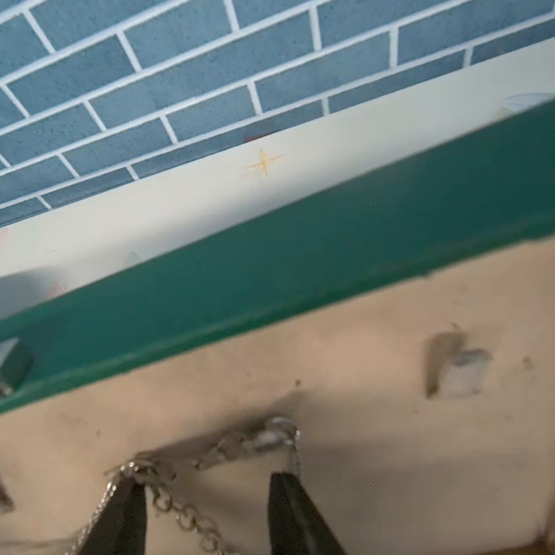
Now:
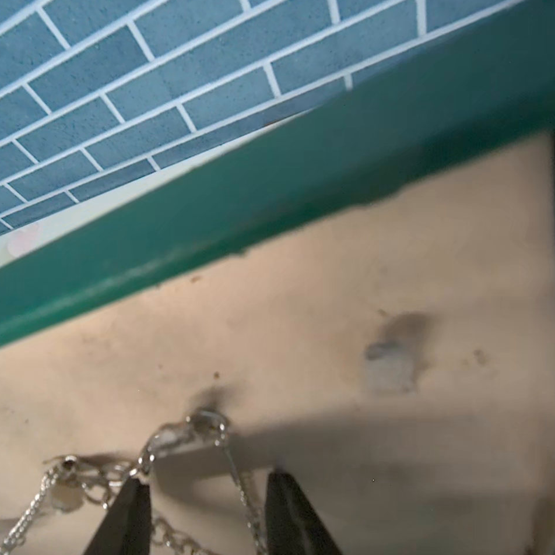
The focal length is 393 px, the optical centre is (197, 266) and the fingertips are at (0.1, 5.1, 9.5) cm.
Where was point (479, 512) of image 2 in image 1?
[500, 502]
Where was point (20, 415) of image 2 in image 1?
[93, 427]
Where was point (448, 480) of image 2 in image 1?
[478, 475]
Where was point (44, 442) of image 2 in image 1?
[109, 452]
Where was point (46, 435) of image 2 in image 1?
[115, 445]
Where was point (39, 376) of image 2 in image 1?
[126, 387]
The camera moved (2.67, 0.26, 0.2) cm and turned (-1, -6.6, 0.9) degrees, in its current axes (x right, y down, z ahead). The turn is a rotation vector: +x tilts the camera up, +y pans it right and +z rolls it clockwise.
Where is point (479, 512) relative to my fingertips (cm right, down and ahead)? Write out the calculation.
Match in image 1: (500, 502)
Lens distortion: small
Without the rotation = (500, 502) rotated by (1, 6.6, -0.9) degrees = (580, 511)
Parallax in x = 580 - 479 = 101 px
Pixels from centre = 580 - 197 = 383 px
Depth = (focal length * move right - pixels from centre * move ahead) / parallax = (393 * 2.67 - 383 * 0.2) / 101 = (1049.31 - 76.6) / 101 = 972.71 / 101 = 9.6 cm
Right of the camera ~ 6.9 cm
Down from the camera ~ 5.6 cm
Offset = (right, down, depth) - fingertips = (6.9, 5.6, 9.6) - (0.1, 5.1, 9.5) = (6.8, 0.5, 0.1) cm
Would closing now pinch that exact spot? no
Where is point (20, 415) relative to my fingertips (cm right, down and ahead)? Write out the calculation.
Match in image 1: (93, 427)
Lens distortion: small
Without the rotation = (93, 427) rotated by (1, 6.6, -0.9) degrees = (143, 417)
Parallax in x = 143 - 20 = 123 px
Pixels from centre = 143 - 197 = -54 px
Depth = (focal length * move right - pixels from centre * move ahead) / parallax = (393 * 2.67 - (-54) * 0.2) / 123 = (1049.31 - (-10.8)) / 123 = 1060.11 / 123 = 8.6 cm
Right of the camera ~ -3.9 cm
Down from the camera ~ 3.1 cm
Offset = (right, down, depth) - fingertips = (-3.9, 3.1, 8.6) - (0.1, 5.1, 9.5) = (-4.0, -2.0, -0.9) cm
Would closing now pinch that exact spot? no
